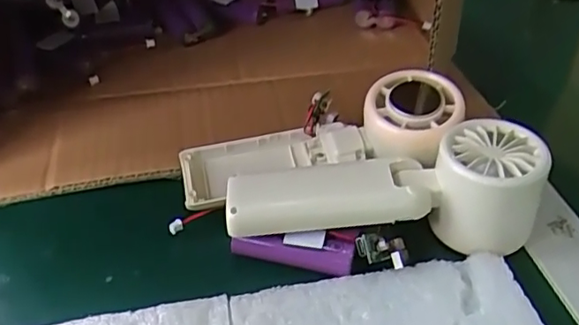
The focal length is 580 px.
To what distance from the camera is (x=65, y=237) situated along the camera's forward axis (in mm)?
331

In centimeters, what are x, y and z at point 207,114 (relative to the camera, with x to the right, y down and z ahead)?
(-6.3, -3.7, 44.9)

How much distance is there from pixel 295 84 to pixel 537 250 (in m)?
0.218

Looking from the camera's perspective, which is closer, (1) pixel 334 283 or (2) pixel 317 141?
(1) pixel 334 283

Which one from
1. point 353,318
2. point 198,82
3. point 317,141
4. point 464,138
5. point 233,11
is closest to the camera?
point 353,318

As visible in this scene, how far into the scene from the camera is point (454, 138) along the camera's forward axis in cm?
30.3

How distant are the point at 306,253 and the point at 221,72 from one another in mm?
202

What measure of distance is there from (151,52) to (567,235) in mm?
331

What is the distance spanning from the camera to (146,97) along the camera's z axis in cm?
44.1

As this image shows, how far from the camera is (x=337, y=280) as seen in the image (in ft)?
0.955

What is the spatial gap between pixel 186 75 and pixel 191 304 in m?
0.226

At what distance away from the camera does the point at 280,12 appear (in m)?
0.526

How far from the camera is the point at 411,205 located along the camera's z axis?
0.296 m

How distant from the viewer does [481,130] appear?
0.315 m

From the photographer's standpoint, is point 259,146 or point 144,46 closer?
point 259,146

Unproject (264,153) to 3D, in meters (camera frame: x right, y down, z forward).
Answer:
(-0.016, -0.006, 0.360)

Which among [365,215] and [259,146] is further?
[259,146]

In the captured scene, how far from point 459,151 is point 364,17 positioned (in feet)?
0.784

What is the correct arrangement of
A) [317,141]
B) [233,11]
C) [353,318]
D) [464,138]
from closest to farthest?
1. [353,318]
2. [464,138]
3. [317,141]
4. [233,11]

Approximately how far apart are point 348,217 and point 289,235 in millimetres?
32

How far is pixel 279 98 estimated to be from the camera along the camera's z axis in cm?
45.8

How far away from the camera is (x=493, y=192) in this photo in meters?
0.288

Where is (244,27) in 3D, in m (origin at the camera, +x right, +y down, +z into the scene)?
(-0.039, -0.118, 0.510)
